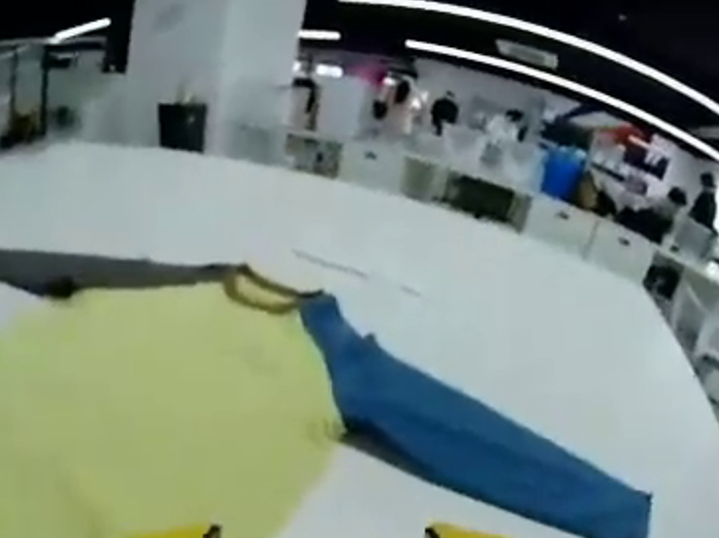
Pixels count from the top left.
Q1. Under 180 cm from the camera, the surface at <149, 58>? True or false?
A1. False.

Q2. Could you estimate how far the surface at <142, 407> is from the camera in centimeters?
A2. 29.3 cm.

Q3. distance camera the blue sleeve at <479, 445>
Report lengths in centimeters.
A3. 33.1 cm.

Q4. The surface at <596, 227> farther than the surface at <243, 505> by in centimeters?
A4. 190.8 cm.

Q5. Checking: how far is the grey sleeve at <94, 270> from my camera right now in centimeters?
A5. 49.1 cm.

